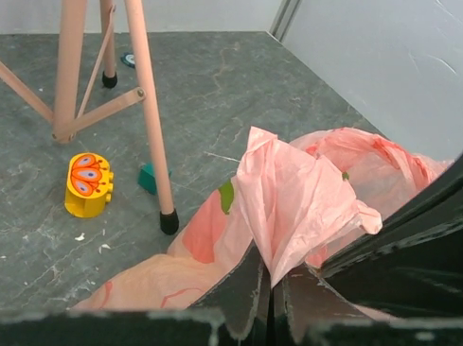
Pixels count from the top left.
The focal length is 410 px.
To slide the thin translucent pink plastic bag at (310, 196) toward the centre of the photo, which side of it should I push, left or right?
Right

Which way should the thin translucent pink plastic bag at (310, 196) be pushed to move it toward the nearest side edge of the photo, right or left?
Right

